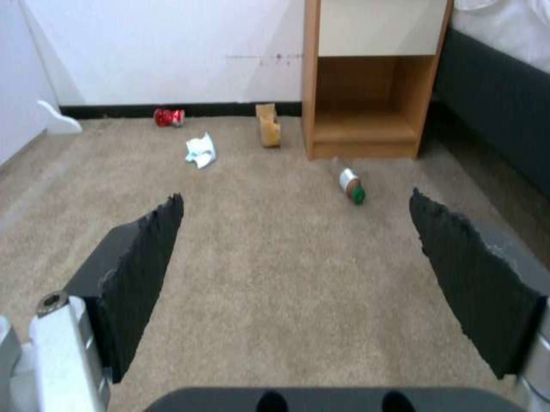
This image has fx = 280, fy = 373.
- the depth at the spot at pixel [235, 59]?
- ~114.3 centimetres.
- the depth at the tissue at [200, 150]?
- ~101.0 centimetres.
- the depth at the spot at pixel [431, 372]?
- ~50.7 centimetres.
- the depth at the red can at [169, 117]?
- ~115.8 centimetres.
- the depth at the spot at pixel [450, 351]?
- ~53.4 centimetres.
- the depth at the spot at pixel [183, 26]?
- ~108.1 centimetres.
